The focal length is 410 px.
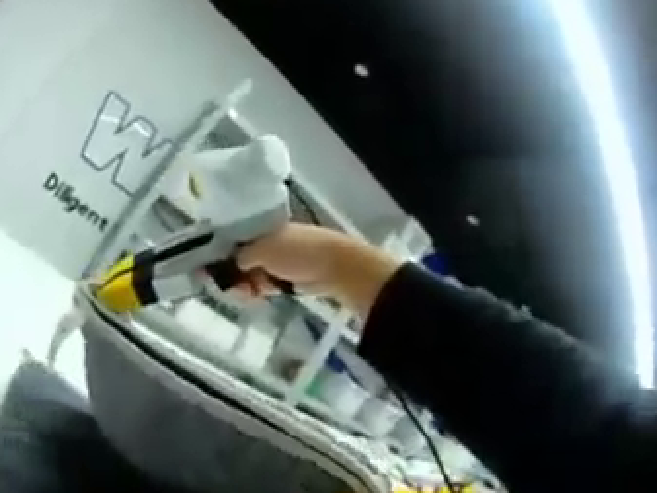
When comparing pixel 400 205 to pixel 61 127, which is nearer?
pixel 61 127

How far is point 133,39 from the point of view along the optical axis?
228.4cm

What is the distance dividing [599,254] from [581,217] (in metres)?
0.414

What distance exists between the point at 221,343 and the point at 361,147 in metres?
1.992

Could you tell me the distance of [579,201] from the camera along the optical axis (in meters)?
2.634

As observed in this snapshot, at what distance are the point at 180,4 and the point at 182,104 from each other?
799mm

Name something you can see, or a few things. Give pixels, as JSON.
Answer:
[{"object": "black sleeve", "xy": [618, 427]}, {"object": "dark grey towel", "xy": [188, 427]}]

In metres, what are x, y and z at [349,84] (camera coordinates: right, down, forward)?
(0.142, -1.272, 3.071)

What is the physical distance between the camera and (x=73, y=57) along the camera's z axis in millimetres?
2093

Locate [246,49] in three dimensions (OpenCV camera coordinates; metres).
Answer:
(-0.625, -1.473, 2.795)

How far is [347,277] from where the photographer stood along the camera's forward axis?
0.321 m

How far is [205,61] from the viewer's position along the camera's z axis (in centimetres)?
259.8

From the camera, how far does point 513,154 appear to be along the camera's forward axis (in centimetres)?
274.8

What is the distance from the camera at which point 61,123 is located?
2111mm

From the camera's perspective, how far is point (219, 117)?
208.9 centimetres

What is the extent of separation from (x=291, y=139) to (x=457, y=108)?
4.007 ft

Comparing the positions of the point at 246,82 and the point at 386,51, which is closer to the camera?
the point at 246,82

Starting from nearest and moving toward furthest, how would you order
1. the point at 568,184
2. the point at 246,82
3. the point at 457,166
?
the point at 246,82 → the point at 568,184 → the point at 457,166
